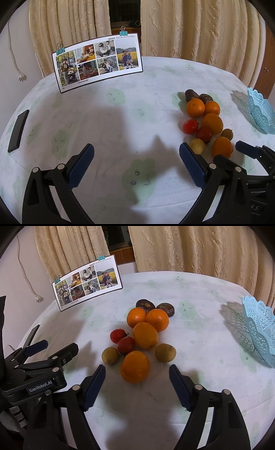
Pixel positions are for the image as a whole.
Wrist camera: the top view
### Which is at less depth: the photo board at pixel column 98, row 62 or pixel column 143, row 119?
Pixel column 143, row 119

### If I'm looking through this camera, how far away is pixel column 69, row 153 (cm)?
14.8 centimeters

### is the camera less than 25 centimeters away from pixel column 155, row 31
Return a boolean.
False

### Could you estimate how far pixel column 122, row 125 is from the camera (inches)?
7.4 inches

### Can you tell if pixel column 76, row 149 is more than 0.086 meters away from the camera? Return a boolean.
True

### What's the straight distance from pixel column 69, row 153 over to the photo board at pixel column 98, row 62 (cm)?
27.0 centimeters

